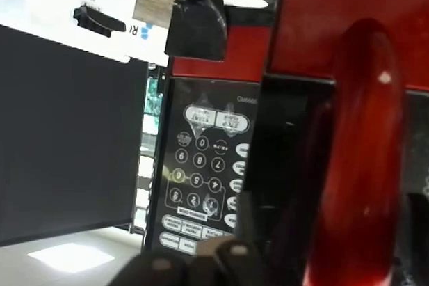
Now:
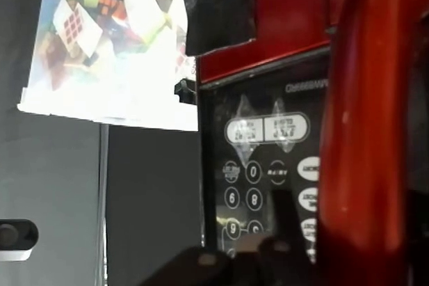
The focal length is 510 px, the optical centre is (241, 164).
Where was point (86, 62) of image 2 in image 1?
out of view
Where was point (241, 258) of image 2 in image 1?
on the gripper
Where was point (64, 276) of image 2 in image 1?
out of view
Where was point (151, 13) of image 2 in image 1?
out of view
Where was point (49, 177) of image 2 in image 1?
out of view
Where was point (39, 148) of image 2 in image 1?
out of view
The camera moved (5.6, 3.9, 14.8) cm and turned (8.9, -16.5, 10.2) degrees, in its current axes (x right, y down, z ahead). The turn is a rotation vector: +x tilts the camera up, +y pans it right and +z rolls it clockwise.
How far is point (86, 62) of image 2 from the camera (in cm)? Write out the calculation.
Match in image 1: out of view, so can't triangulate
Depth ≈ 91.0 cm
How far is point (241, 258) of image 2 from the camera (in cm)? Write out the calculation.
Match in image 1: it moves with the camera, so can't triangulate
Depth ≈ 12.9 cm
